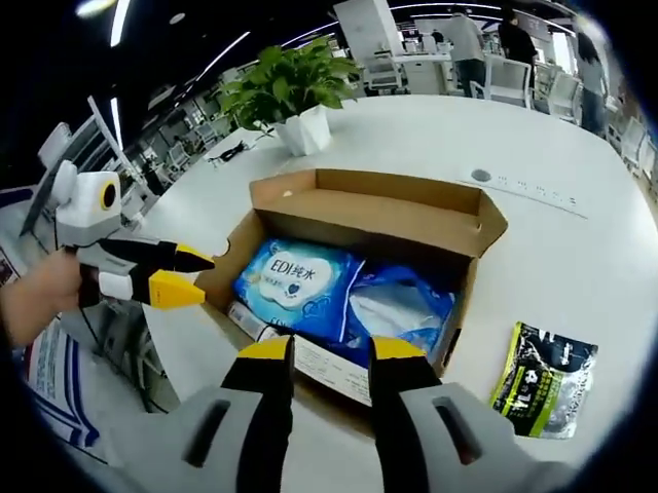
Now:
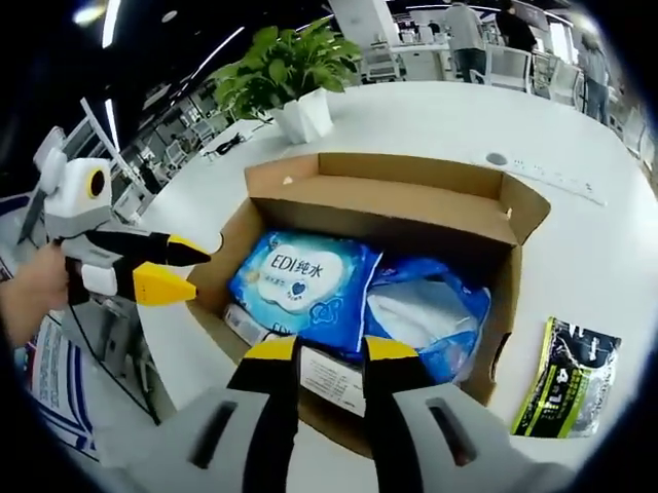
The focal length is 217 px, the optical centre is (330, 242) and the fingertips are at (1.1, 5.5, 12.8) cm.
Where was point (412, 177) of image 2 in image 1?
[398, 193]
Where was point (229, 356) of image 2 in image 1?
[232, 345]
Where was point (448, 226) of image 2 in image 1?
[418, 241]
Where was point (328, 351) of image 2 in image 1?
[316, 341]
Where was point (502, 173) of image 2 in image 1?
[480, 190]
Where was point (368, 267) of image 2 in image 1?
[352, 272]
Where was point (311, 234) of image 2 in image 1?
[305, 243]
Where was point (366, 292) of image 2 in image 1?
[348, 293]
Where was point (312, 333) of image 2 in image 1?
[303, 325]
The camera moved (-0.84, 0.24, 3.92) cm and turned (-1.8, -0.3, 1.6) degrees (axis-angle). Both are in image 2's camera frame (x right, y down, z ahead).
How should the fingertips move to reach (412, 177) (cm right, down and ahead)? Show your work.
Same point in image 1: (398, 193)
Lens distortion: too large to triangulate
Depth ~ 28.0 cm
Right of the camera ~ 11.6 cm
Down from the camera ~ -9.1 cm
From the fingertips = (right, down, depth) - fingertips = (11.6, -9.1, 28.0) - (1.1, 5.5, 12.8) = (10.5, -14.6, 15.2) cm
Would closing now pinch that exact spot? no
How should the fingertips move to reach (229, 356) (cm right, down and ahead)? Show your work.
Same point in image 1: (232, 345)
Lens distortion: too large to triangulate
Depth ~ 13.3 cm
Right of the camera ~ -7.5 cm
Down from the camera ~ 8.6 cm
From the fingertips = (right, down, depth) - fingertips = (-7.5, 8.6, 13.3) - (1.1, 5.5, 12.8) = (-8.6, 3.1, 0.5) cm
Would closing now pinch that exact spot? no
